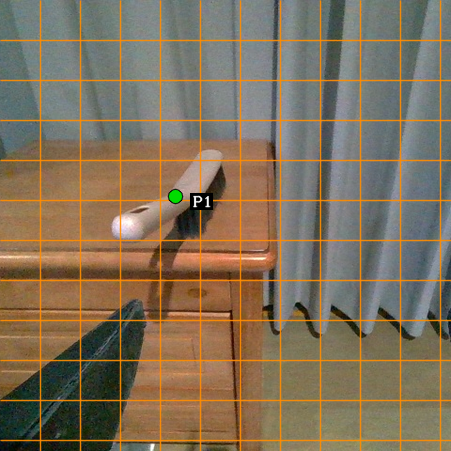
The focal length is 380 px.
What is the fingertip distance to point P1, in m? Approx. 0.308 metres
